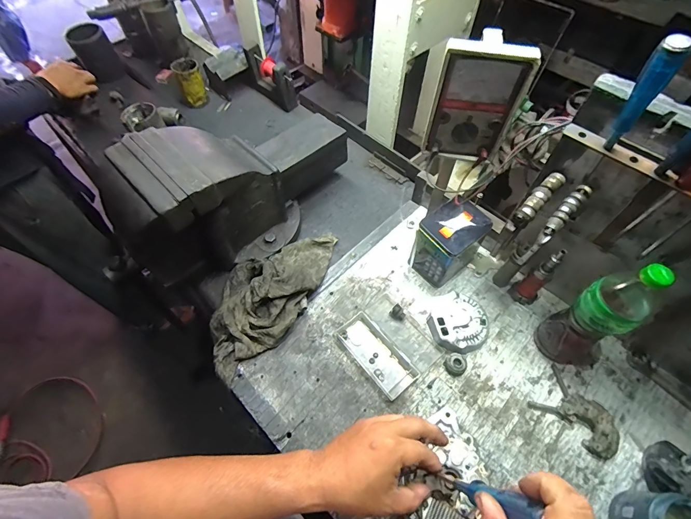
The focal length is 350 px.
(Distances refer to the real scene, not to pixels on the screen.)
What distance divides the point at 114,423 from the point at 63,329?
444 millimetres

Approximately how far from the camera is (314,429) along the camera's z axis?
59.5cm

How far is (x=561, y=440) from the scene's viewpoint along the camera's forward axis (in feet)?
1.927

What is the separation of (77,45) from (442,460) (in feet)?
4.610

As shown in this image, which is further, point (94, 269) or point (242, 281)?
point (94, 269)

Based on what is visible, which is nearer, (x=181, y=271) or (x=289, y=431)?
(x=289, y=431)

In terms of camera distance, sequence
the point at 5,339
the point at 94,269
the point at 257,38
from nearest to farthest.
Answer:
1. the point at 94,269
2. the point at 257,38
3. the point at 5,339

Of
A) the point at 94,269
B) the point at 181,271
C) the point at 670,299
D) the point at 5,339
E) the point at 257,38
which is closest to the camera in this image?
the point at 670,299

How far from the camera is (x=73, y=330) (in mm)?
1451

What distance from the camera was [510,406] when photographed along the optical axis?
61.7 centimetres

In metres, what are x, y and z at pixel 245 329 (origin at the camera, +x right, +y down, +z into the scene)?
(-0.190, 0.133, 0.660)

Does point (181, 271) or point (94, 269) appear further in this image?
point (94, 269)

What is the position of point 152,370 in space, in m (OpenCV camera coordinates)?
(-0.833, 0.481, 1.507)

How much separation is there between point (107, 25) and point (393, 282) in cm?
113.6

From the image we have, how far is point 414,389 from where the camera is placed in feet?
2.061

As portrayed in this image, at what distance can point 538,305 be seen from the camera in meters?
0.718

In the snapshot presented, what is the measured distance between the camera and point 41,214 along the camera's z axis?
918 mm

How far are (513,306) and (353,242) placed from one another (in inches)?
15.09

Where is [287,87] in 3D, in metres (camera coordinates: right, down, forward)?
(-0.171, -0.508, 1.031)

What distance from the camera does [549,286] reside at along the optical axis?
2.360ft

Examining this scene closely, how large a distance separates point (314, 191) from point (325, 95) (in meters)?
0.768

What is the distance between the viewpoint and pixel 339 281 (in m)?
0.750

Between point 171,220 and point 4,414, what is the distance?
1436 mm
